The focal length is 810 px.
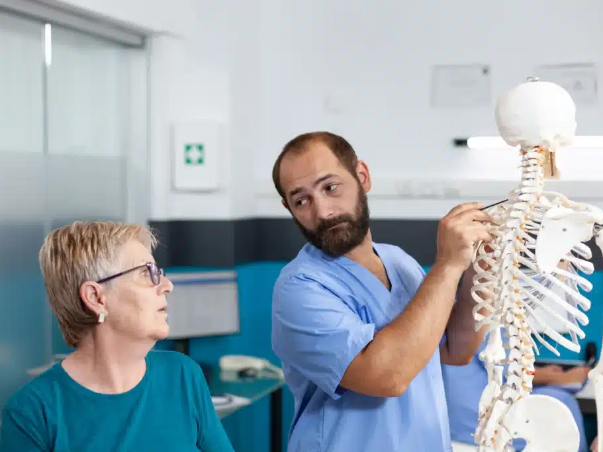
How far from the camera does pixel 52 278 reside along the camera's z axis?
1.47m

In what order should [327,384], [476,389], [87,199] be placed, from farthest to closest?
[87,199] → [476,389] → [327,384]

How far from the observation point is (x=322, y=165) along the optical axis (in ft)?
5.04

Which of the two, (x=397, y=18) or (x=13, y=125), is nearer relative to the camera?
(x=13, y=125)

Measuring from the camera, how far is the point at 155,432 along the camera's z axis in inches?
58.0

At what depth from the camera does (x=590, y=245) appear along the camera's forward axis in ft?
11.6

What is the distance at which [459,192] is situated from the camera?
3740 mm

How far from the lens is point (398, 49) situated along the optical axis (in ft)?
12.7

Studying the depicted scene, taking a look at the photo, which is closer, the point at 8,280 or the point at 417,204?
the point at 8,280

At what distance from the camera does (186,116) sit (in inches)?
144

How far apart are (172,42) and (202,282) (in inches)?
42.0

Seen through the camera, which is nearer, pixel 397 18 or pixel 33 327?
pixel 33 327

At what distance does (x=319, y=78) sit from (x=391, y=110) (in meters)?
0.40

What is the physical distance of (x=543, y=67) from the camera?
367 centimetres

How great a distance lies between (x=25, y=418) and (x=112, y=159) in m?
2.23

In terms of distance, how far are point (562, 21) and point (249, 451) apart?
2.52 meters

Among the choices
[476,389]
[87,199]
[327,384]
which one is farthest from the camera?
[87,199]

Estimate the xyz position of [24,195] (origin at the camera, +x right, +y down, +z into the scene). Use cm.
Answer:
(-99, -11, 291)

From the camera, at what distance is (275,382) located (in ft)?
10.9

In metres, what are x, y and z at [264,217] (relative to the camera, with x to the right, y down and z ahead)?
(-0.19, -0.04, 4.07)

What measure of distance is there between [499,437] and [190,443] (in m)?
0.56

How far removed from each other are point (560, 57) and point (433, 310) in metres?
2.64

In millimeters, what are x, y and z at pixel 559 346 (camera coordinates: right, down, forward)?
(1189, 555, 3715)
